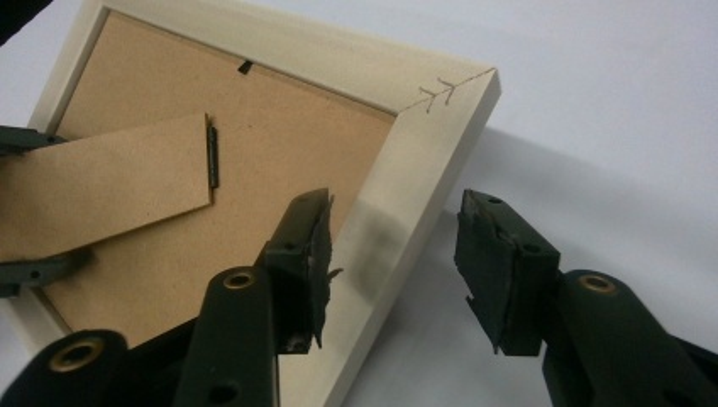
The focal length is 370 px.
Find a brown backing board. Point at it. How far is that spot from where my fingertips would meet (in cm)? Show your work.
Where the fingertips would meet: at (387, 224), depth: about 11.2 cm
Brown backing board: at (88, 189), depth: about 17.9 cm
Forward = object depth - fingertip depth = 17.9 - 11.2 = 6.7 cm
Right of the fingertips: about -14.1 cm
Down from the fingertips: about -1.3 cm
Total distance = sqrt(forward^2 + right^2 + down^2) = sqrt(6.7^2 + (-14.1)^2 + (-1.3)^2) = 15.7 cm
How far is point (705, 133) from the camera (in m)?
0.163
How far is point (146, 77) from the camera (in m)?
0.207
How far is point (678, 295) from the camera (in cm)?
13.9
